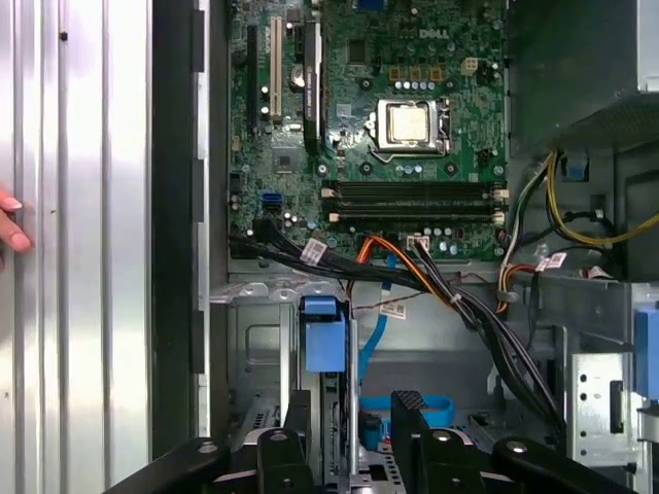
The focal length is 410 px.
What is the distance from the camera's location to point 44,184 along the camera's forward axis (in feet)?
1.22

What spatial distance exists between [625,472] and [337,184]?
0.27m

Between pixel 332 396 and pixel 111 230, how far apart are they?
0.886 ft

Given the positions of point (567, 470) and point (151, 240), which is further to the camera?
point (151, 240)

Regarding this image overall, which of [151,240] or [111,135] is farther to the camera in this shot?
[111,135]

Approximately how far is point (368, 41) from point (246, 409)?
0.35 meters

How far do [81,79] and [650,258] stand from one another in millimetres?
520

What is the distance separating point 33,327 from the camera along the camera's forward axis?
37.0cm

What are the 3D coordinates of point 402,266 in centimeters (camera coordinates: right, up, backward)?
(5.9, -1.0, -32.7)

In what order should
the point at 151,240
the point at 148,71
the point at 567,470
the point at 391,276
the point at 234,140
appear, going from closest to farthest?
the point at 567,470
the point at 151,240
the point at 391,276
the point at 234,140
the point at 148,71

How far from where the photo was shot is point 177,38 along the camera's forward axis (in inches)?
7.89

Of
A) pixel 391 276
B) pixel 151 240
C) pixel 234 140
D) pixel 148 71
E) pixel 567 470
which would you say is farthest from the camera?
pixel 148 71

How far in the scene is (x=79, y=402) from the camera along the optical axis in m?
0.37

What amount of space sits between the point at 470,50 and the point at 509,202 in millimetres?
141

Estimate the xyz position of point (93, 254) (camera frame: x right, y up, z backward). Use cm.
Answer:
(-21.6, -0.2, -37.2)

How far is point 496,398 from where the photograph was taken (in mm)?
381

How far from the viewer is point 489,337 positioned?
29.0cm

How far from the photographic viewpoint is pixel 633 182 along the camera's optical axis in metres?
0.35

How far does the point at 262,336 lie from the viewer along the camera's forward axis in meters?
0.37

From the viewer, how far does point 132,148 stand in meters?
0.37

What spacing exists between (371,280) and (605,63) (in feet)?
0.67

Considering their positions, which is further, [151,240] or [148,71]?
[148,71]

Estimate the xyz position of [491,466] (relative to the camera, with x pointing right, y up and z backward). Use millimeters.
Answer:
(45, -58, -110)
